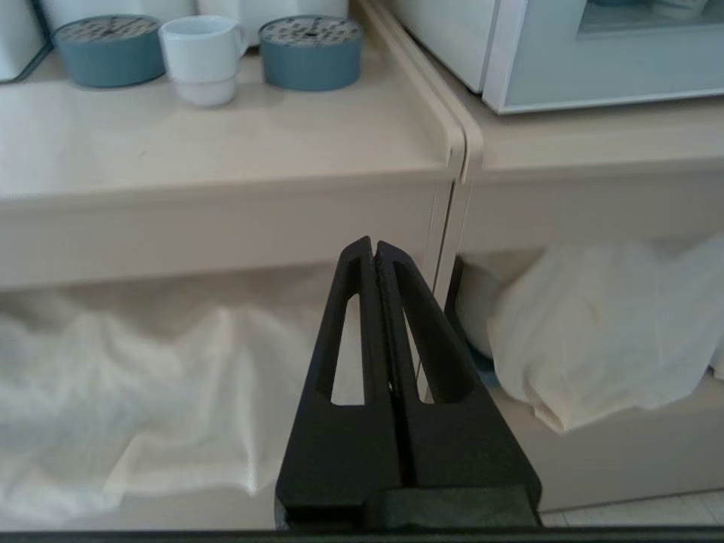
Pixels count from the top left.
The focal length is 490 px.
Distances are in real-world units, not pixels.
point (x=10, y=343)–point (x=459, y=188) distance - 64.3 cm
point (x=82, y=179) depth (from camera) - 39.9 cm
camera proximity point (x=375, y=67) vs point (x=459, y=188) - point (x=459, y=188)
distance camera to point (x=645, y=127) - 50.9 cm
depth at point (x=61, y=371) - 66.2 cm
point (x=238, y=377) distance from viewpoint - 68.6 cm
point (x=10, y=343) camera distance - 65.6 cm
